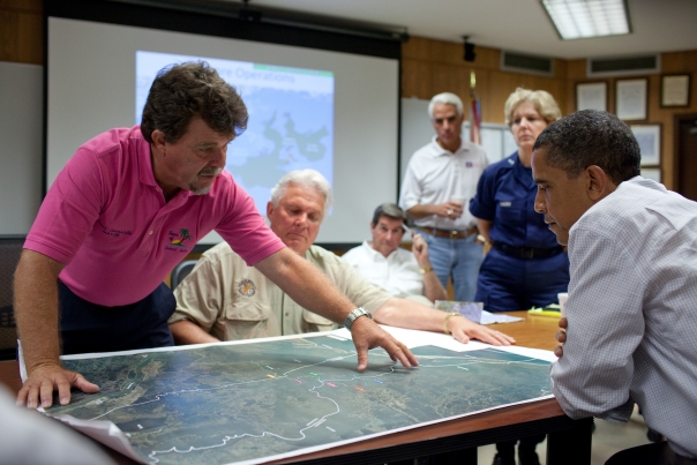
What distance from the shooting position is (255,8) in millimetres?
4953

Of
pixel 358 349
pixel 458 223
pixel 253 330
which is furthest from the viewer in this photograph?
pixel 458 223

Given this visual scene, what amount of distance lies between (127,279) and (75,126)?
3.04 meters

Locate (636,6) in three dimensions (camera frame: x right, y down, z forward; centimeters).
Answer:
(219, -172, 491)

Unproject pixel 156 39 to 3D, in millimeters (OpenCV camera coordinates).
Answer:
(-1363, -1367, 4582)

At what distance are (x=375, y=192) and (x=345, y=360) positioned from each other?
398 centimetres

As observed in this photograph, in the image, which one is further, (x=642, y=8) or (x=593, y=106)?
(x=593, y=106)

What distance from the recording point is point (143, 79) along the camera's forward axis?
4.56 meters

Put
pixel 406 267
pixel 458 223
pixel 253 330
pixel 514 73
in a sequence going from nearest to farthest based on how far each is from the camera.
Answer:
1. pixel 253 330
2. pixel 406 267
3. pixel 458 223
4. pixel 514 73

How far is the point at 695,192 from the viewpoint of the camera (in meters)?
6.43

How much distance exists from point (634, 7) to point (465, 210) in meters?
2.17

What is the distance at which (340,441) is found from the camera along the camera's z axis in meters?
1.06

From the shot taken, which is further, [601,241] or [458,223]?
[458,223]

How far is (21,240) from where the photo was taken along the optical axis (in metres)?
1.89

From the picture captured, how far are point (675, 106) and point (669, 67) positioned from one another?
395 mm

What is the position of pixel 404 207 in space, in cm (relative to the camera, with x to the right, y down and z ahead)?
(38, -17, 438)

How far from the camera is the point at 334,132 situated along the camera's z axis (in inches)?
209

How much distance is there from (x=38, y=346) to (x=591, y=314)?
1.08m

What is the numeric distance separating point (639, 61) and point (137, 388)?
6.52 metres

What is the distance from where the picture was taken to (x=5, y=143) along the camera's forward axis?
4254mm

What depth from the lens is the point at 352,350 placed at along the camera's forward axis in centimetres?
176

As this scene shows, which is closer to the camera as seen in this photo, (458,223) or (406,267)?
(406,267)

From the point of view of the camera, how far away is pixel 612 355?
1163 mm
